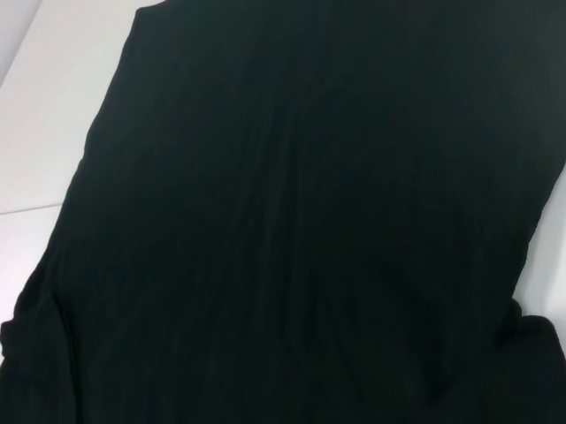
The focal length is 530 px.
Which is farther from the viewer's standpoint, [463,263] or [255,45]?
[255,45]

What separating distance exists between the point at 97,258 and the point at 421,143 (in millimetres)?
328

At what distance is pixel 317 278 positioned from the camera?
38.0 centimetres

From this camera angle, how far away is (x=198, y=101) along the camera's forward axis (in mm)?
558

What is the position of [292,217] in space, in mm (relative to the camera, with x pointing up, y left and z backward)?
(-3, -3, -419)

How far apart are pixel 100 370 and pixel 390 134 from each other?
306 mm

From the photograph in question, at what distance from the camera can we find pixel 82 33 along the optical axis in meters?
0.80

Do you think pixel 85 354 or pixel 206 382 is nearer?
pixel 206 382

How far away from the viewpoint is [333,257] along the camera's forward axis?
0.38m

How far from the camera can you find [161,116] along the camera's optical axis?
58.3cm

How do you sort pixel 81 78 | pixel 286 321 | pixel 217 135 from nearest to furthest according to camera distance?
pixel 286 321 < pixel 217 135 < pixel 81 78

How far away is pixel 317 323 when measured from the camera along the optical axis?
1.191 feet

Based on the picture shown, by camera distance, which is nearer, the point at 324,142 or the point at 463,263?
the point at 463,263

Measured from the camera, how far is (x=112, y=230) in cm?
53.4

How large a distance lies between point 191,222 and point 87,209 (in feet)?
0.52

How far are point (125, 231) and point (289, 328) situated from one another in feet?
0.74

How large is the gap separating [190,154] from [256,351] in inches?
8.87

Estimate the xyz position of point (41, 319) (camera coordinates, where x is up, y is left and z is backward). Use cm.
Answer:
(-10.3, 24.0, -52.6)

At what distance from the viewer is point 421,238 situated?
1.152 feet

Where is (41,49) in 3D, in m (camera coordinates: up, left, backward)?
(0.261, 0.392, -0.859)

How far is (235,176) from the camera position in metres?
0.48

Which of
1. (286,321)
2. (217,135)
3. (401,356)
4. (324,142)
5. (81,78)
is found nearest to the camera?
(401,356)

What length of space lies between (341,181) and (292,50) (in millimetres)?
172
